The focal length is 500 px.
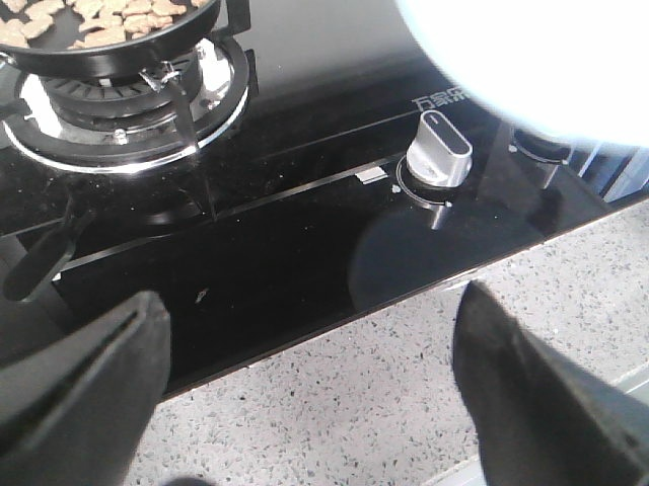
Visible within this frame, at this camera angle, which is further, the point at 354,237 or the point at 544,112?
the point at 354,237

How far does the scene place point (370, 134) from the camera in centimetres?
35.9

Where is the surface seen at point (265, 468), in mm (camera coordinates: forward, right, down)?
(227, -27, 113)

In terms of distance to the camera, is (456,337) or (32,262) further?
(32,262)

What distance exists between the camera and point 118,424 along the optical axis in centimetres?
8.5

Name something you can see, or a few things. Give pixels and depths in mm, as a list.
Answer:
- meat (95, 22): 319 mm

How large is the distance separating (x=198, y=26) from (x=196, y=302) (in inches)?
6.48

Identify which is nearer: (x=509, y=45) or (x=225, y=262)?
(x=509, y=45)

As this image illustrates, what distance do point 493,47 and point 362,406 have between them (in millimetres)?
178

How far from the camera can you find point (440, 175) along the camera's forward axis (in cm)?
31.0

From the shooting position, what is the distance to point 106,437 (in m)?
0.082

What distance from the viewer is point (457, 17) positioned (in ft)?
0.742

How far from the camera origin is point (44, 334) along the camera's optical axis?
261mm

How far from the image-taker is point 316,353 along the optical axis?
0.261 metres

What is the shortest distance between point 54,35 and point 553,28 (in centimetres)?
28.9

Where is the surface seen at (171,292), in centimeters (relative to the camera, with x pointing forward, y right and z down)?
(27.8, -8.5, 4.0)

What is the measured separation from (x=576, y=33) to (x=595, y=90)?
0.109 ft

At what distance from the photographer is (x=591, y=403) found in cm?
6.9
